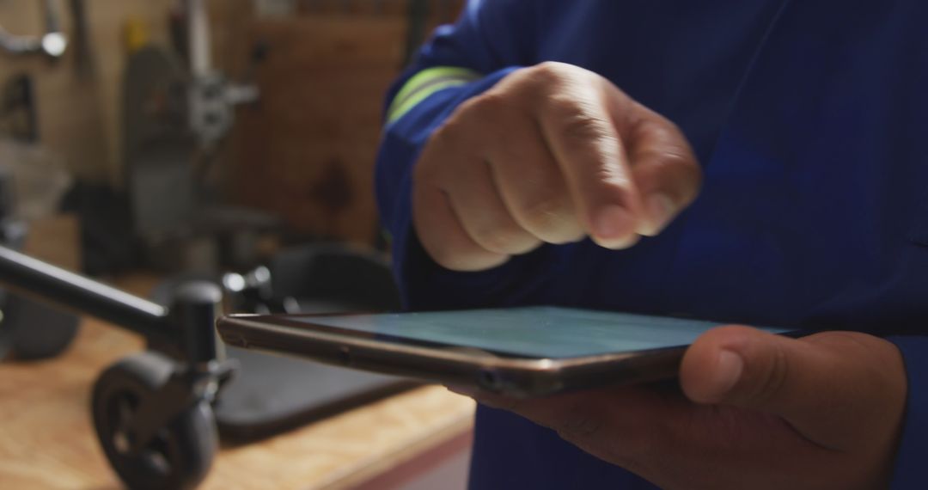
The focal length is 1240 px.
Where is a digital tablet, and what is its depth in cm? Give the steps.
Pixel: (482, 343)
Endpoints: (222, 334), (784, 329)
Span in the image = √((784 − 222)² + (334 − 329)²) = 562 px
True span ≈ 22.0 cm
Depth = focal length × true span ÷ span in the image = 1240 × 22.0 ÷ 562 = 48.5 cm
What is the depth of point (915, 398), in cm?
53.5
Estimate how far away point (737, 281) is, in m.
0.64
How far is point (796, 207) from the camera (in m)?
0.62
